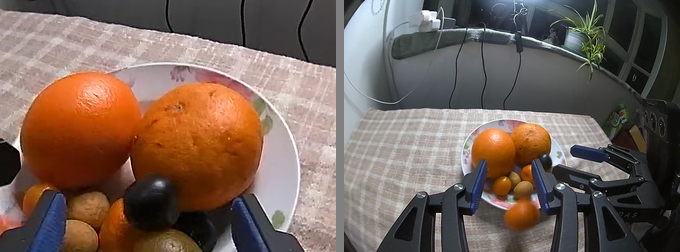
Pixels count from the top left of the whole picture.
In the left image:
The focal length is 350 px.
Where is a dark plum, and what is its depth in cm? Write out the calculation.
Location: (152, 201)
Edge pixels: (145, 178), (155, 232)
Size in pixels = √((155 − 145)² + (232 − 178)²) = 55 px
Physical size ≈ 2.5 cm
Distance from the camera = focal length × physical size / size in pixels = 350 × 2.5 / 55 = 15.9 cm
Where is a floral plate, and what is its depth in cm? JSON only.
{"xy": [292, 161], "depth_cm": 17.6}
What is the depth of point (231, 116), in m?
0.17
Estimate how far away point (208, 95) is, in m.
0.18
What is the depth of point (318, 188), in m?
0.19
